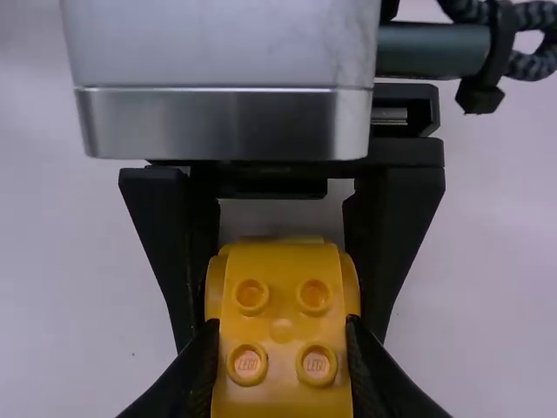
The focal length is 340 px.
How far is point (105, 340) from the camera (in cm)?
14.0
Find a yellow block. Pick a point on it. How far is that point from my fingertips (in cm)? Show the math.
Where the fingertips would meet: at (282, 338), depth ≈ 9.5 cm
Yellow block: at (281, 295), depth ≈ 9.3 cm
Ahead = object depth - fingertip depth = 9.3 - 9.5 = -0.2 cm
Right of the fingertips ≈ 0.0 cm
Down from the fingertips ≈ -1.2 cm
Total distance = sqrt(ahead^2 + right^2 + down^2) = sqrt((-0.2)^2 + 0.0^2 + (-1.2)^2) = 1.2 cm
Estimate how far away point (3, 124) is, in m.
0.207
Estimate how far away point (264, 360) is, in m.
0.081
